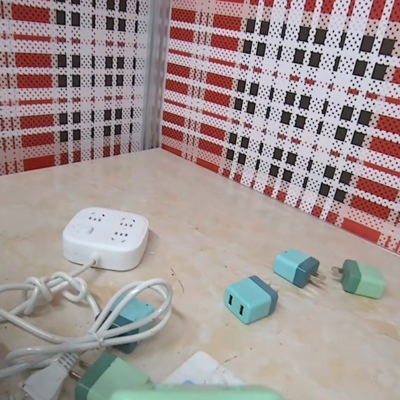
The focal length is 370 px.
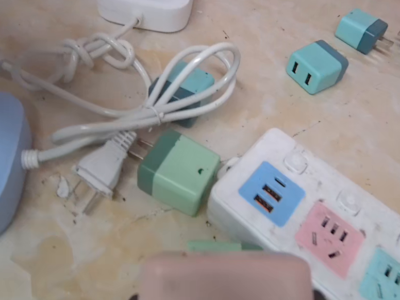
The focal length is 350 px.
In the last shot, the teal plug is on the right.
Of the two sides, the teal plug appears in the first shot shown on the right.
